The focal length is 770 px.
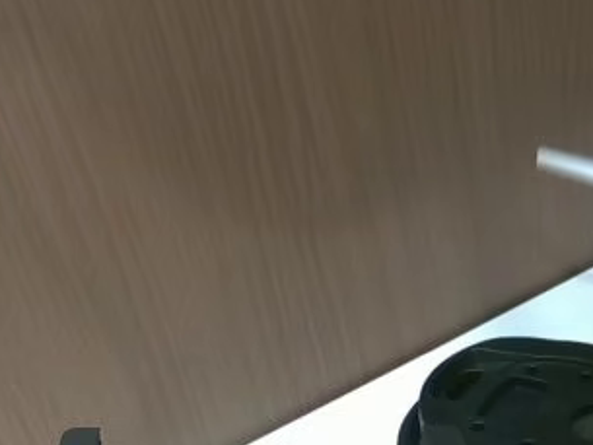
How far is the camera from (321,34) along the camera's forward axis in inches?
15.76

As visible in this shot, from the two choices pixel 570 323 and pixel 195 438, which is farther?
pixel 570 323

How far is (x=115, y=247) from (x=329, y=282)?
0.129 m

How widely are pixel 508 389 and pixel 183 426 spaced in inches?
8.56

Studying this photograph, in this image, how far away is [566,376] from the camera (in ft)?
0.810

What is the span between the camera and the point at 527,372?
25.3cm

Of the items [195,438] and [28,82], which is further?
[195,438]

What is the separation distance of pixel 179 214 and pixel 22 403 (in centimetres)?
12.2

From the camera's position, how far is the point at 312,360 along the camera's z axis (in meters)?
0.445

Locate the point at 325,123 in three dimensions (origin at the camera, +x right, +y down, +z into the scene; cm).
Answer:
(1.5, -5.1, 41.3)

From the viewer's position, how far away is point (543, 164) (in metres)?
0.498

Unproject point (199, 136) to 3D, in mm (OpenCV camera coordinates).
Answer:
(-48, -41, 379)

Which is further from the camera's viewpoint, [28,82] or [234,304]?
[234,304]

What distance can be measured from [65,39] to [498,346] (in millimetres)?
223

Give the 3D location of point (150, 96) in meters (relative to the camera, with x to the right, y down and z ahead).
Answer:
(-0.069, -0.059, 0.363)

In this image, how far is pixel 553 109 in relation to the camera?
1.609 feet

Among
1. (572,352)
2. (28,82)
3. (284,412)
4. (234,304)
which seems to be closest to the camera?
(572,352)

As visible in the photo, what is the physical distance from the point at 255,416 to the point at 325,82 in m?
0.190

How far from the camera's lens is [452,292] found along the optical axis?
0.487 metres

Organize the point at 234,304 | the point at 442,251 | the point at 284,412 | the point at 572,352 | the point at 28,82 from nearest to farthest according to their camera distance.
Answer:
1. the point at 572,352
2. the point at 28,82
3. the point at 234,304
4. the point at 284,412
5. the point at 442,251

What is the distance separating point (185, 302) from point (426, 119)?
17.1cm

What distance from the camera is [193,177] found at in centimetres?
38.3

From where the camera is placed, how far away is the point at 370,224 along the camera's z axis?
443 millimetres
